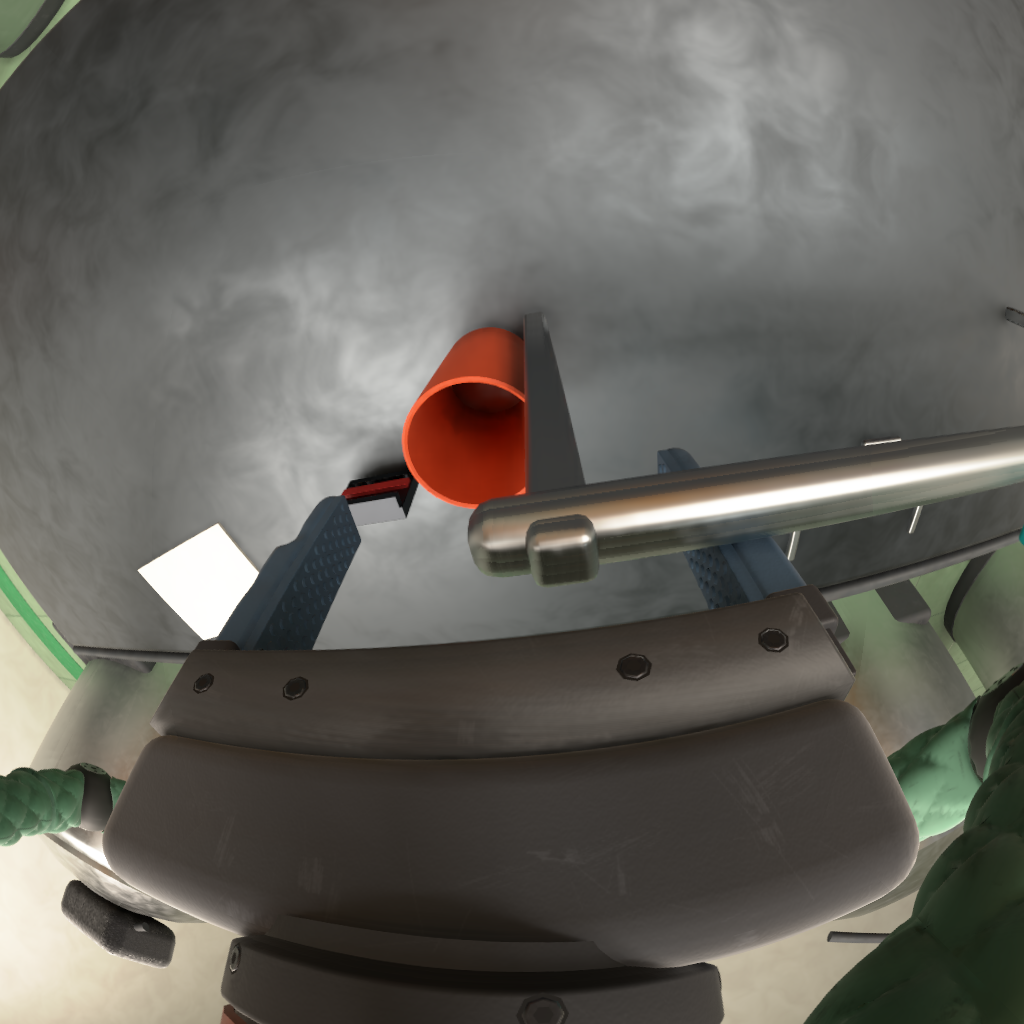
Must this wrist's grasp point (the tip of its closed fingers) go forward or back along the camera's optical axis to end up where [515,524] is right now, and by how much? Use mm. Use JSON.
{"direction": "back", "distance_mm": 61}

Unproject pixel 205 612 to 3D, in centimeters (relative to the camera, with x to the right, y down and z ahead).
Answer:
(-37.2, 12.2, 46.3)

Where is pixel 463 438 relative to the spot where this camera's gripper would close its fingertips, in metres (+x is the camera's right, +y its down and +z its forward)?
(-0.026, -0.040, 0.123)

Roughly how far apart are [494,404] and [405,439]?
12.0cm

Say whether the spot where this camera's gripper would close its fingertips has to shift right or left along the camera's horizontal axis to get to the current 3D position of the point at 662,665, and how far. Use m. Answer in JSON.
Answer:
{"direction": "right", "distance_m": 0.024}

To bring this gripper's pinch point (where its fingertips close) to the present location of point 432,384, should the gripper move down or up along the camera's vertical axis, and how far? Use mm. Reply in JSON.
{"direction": "up", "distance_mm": 52}

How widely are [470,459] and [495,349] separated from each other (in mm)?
64

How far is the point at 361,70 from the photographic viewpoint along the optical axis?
18.3 centimetres

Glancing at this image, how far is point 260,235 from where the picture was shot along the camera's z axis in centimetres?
24.5

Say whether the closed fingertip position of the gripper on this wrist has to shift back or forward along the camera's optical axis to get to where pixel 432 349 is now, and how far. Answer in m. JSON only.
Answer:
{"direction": "forward", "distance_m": 0.145}

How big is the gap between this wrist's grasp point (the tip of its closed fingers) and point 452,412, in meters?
0.15

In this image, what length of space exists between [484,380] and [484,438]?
0.10 metres

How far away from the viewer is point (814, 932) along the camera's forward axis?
9.465ft

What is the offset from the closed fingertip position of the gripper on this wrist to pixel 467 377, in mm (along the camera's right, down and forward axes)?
(-15, -52, 36)

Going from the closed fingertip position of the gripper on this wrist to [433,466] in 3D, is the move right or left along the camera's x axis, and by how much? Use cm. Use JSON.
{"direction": "left", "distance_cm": 3.7}

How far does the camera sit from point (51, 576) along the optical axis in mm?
463

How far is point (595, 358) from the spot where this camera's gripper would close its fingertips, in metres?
0.19

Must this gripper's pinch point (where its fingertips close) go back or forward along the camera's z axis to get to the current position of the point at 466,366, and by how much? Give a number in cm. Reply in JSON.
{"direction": "forward", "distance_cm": 5.1}

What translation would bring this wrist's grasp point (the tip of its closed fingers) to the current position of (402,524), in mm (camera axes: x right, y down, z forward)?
(-89, 15, 231)

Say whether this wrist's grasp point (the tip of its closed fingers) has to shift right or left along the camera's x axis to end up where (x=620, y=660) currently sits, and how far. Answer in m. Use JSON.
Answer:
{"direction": "right", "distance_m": 0.019}
